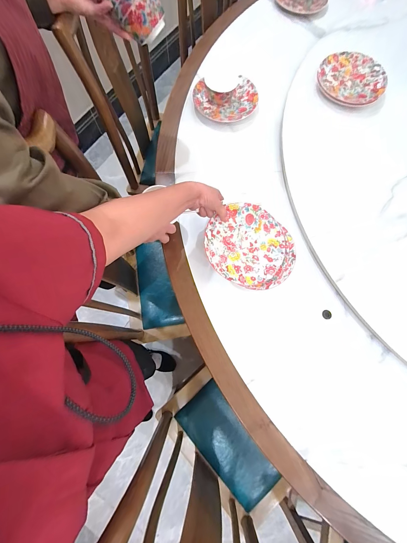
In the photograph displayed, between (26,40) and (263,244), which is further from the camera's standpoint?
(263,244)

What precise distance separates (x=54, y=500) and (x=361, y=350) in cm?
62.8

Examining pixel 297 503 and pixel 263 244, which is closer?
pixel 263 244

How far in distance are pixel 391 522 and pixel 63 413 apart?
2.305ft

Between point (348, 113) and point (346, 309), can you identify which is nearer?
point (346, 309)

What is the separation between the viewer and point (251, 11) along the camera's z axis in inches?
34.75

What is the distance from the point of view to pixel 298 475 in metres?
0.503

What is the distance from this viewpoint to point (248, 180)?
721 millimetres

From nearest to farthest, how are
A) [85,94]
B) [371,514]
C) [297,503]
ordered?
[371,514], [297,503], [85,94]

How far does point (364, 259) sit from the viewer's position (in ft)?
1.955

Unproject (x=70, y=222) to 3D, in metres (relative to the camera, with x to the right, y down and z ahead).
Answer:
(-0.152, -0.056, 0.269)

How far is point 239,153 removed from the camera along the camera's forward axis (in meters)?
0.716

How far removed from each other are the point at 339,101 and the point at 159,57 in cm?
142.5

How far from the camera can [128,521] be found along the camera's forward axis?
0.346 metres

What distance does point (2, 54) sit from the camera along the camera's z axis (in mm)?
304

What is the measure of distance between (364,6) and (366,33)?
13.6 cm

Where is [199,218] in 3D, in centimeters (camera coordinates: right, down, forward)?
(-1.1, -14.7, 65.4)

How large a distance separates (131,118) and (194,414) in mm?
1132

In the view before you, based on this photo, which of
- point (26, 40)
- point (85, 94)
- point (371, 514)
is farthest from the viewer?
point (85, 94)

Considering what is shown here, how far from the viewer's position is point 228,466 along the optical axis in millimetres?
731

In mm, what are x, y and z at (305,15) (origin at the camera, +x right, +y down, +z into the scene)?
(372, -937, 865)

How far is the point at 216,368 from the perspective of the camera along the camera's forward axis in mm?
547

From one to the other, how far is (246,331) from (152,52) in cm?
182.8
